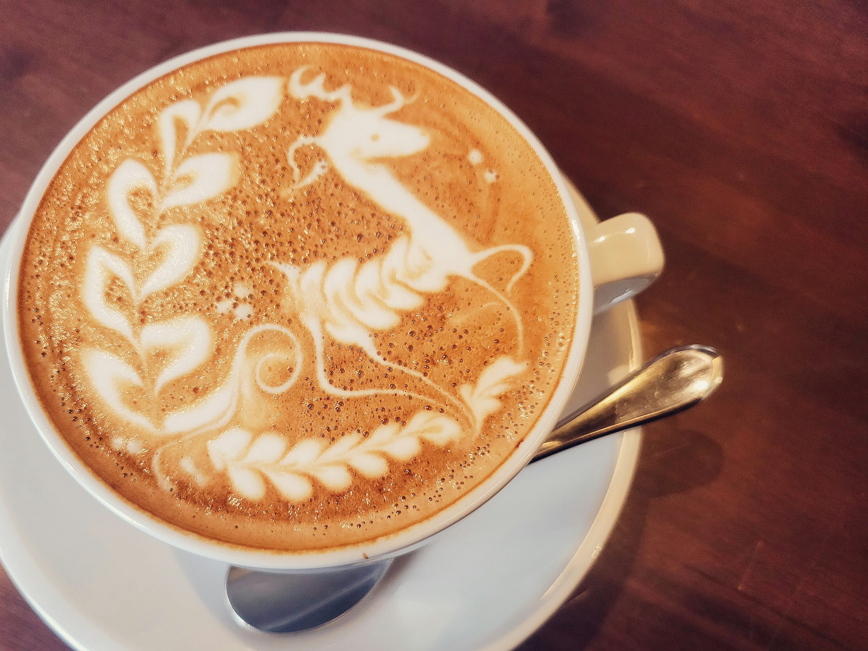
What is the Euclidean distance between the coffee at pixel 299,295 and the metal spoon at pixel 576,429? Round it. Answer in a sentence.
The coffee at pixel 299,295 and the metal spoon at pixel 576,429 sit about 6 cm from each other.
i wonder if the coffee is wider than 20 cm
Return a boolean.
False
